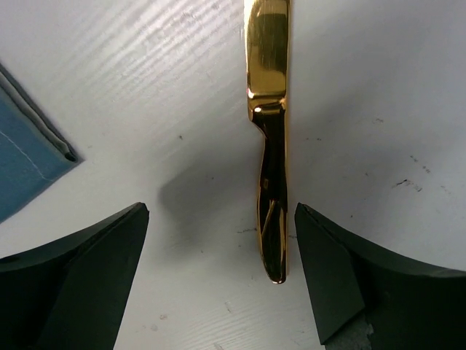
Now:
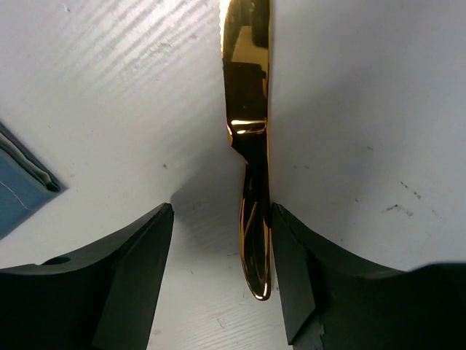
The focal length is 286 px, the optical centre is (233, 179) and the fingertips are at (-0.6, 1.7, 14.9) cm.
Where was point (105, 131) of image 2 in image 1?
[125, 101]
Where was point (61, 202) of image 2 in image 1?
[77, 174]
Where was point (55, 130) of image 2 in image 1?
[77, 100]
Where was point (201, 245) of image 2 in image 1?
[212, 221]
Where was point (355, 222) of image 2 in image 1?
[366, 197]
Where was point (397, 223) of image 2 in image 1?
[407, 199]
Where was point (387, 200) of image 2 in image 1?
[397, 176]
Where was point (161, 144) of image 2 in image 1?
[179, 116]
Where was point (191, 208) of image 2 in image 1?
[204, 181]
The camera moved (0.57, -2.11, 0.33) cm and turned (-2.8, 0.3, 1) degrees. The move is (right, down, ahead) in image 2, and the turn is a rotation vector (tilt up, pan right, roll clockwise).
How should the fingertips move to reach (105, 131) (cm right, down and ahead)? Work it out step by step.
Match in image 1: (125, 101)
Lens distortion: small
Without the rotation = (125, 101) rotated by (2.8, -0.3, -1) degrees = (120, 88)
Shift in y = 88 - 131 = -43 px
Pixels from centre = 88 - 179 = -91 px
Depth = (focal length * move down - pixels from centre * move ahead) / shift = (286 * (-2.11) - (-91) * 0.33) / (-43) = (-603.46 - (-30.03)) / (-43) = -573.43 / (-43) = 13.3 cm
Right of the camera = (x - centre x) * depth / focal length = (105 - 233) * 13.3 / 286 = -6.0 cm
Down from the camera = (y - centre y) * depth / focal length = (131 - 179) * 13.3 / 286 = -2.2 cm
Offset = (right, down, depth) - fingertips = (-6.0, -2.2, 13.3) - (-0.6, 1.7, 14.9) = (-5.4, -3.9, -1.6) cm
Between the fingers? no
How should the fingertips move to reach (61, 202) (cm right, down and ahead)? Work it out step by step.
Match in image 1: (77, 174)
Lens distortion: small
Without the rotation = (77, 174) rotated by (2.8, -0.3, -1) degrees = (75, 163)
Shift in y = 163 - 202 = -39 px
Pixels from centre = 163 - 179 = -16 px
Depth = (focal length * move down - pixels from centre * move ahead) / shift = (286 * (-2.11) - (-16) * 0.33) / (-39) = (-603.46 - (-5.28)) / (-39) = -598.18 / (-39) = 15.3 cm
Right of the camera = (x - centre x) * depth / focal length = (61 - 233) * 15.3 / 286 = -9.2 cm
Down from the camera = (y - centre y) * depth / focal length = (202 - 179) * 15.3 / 286 = 1.2 cm
Offset = (right, down, depth) - fingertips = (-9.2, 1.2, 15.3) - (-0.6, 1.7, 14.9) = (-8.6, -0.5, 0.4) cm
Between the fingers? no
